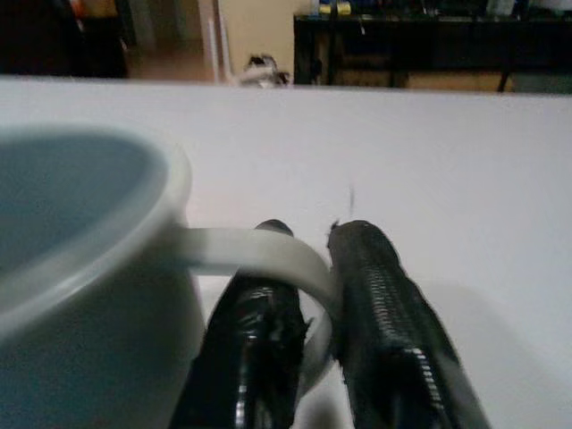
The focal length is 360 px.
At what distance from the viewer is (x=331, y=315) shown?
2.84 inches

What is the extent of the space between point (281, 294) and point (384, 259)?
2.2 centimetres

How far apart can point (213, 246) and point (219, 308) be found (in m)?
0.011

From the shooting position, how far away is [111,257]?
0.060 metres

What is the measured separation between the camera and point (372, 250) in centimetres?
7.3

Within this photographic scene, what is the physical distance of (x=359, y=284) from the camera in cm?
6.8

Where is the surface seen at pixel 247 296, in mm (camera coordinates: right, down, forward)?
(-7, 15, 64)

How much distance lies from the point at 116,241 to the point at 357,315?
44 millimetres

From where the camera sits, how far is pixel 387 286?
0.066m

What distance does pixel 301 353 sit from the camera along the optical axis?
66 mm

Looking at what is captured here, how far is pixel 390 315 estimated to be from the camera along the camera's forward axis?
62 millimetres

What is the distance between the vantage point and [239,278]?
0.220ft

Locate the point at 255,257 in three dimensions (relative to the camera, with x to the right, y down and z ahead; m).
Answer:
(-0.006, 0.009, 0.068)

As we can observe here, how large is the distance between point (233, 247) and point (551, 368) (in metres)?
0.116

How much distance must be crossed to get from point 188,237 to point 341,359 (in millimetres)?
38

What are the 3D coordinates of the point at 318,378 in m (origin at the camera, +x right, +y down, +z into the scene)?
(0.007, 0.035, 0.076)

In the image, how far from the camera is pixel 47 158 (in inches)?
3.82
